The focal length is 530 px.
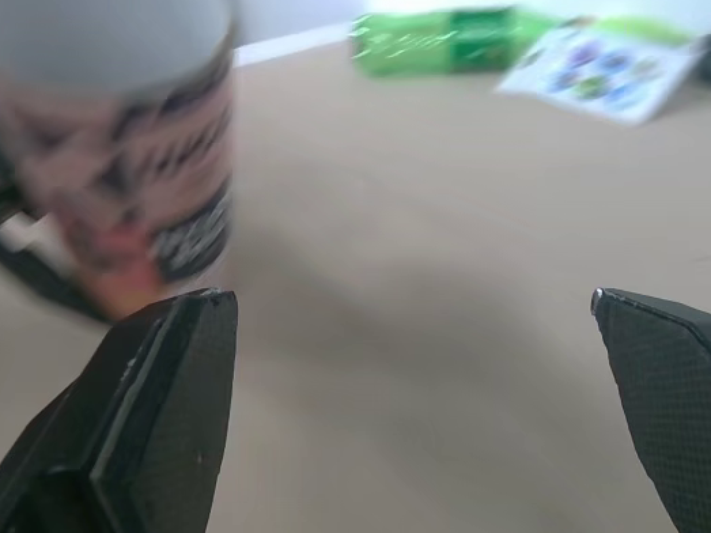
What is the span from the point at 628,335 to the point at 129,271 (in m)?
0.150

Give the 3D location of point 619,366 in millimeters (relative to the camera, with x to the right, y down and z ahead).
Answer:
(47, 18, 93)

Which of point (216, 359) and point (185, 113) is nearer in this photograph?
point (216, 359)

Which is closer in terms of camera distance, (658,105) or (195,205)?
(195,205)

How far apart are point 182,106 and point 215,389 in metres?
0.085

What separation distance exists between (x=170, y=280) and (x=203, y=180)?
0.043 m

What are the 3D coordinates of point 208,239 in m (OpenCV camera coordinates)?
(-0.052, -0.009, 0.188)

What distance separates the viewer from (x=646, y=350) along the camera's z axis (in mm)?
84

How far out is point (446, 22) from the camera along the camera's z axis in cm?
53.4

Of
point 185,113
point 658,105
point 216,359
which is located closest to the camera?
point 216,359

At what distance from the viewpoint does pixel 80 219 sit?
0.518 ft

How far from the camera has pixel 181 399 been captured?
6.9 centimetres

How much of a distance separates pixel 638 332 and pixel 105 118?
12.3cm

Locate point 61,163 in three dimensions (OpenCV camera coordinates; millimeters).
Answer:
(-76, -27, 138)

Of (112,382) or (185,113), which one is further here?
(185,113)

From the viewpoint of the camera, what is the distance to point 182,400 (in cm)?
6.9

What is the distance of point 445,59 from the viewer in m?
0.545

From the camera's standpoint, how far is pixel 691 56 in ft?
1.500

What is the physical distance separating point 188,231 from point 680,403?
14.7 cm

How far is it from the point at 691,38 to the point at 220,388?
57.1cm

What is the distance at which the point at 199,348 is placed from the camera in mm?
76

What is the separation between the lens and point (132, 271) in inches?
6.99

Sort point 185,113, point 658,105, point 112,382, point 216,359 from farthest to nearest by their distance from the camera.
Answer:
point 658,105 > point 185,113 > point 216,359 > point 112,382
